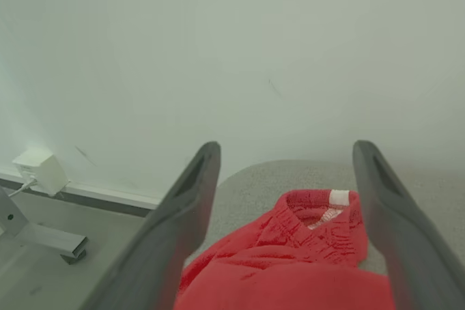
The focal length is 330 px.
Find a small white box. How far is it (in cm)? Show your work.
Pixel: (38, 166)
Opposite edges: (27, 150), (56, 193)
Apparent size = √((56 - 27)² + (193 - 150)²) = 52 px
Real size ≈ 11.1 cm
Depth = focal length · real size / apparent size = 330 · 11.1 / 52 = 70.4 cm
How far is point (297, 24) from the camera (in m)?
0.407
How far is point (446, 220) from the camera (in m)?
0.288
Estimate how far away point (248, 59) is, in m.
0.450
